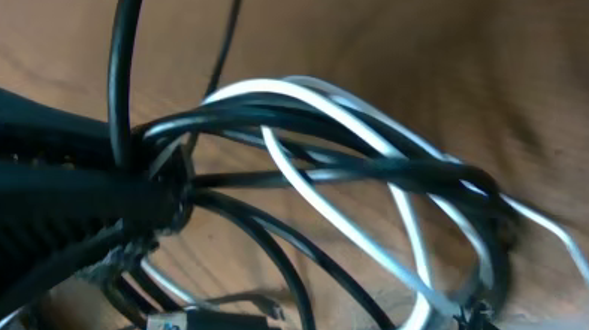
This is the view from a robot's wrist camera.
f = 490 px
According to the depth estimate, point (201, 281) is 33 cm from the camera.
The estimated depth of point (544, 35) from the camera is 23 cm.
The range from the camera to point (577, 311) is 19 cm.
